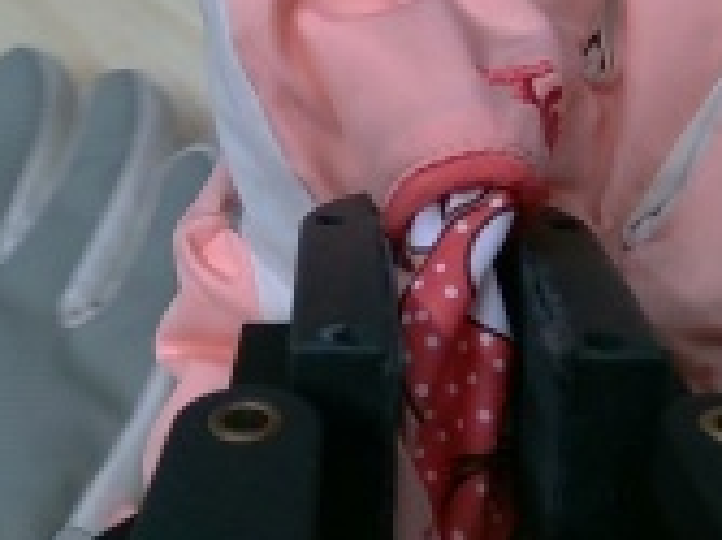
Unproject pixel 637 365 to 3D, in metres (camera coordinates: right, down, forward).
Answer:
(0.021, 0.007, 0.072)

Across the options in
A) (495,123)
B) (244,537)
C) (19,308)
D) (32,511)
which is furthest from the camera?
(19,308)

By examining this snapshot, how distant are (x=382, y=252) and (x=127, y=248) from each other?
16.3 cm

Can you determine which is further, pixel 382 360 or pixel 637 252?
pixel 637 252

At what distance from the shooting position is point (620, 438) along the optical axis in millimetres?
74

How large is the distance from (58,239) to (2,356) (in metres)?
0.032

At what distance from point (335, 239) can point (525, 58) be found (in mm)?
25

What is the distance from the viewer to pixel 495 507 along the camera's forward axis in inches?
3.39

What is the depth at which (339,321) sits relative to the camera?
7.5 cm

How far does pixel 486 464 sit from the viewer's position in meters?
0.086

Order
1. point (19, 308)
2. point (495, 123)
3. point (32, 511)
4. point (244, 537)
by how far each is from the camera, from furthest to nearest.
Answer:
point (19, 308) > point (32, 511) > point (495, 123) > point (244, 537)

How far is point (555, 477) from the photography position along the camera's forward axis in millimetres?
76

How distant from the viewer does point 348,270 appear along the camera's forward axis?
82 millimetres

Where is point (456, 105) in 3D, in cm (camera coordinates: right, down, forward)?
(0.9, -1.5, 8.6)

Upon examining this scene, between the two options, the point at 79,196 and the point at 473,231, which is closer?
the point at 473,231

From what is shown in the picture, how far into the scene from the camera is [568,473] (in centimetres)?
7.5

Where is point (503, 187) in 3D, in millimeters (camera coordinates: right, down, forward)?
(13, -8, 87)

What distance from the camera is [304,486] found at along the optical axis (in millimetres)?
62

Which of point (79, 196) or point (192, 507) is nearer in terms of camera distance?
point (192, 507)

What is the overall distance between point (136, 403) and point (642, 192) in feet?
0.479

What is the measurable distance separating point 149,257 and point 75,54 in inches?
3.23

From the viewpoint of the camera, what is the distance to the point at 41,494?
0.209m
